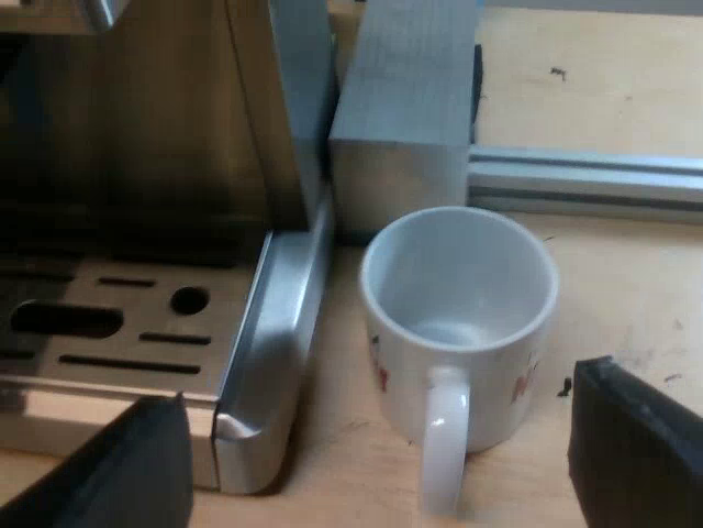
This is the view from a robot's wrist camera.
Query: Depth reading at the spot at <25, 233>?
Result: 35.8 centimeters.
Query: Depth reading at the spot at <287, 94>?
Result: 30.0 centimeters.
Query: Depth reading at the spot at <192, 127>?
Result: 31.5 centimeters.
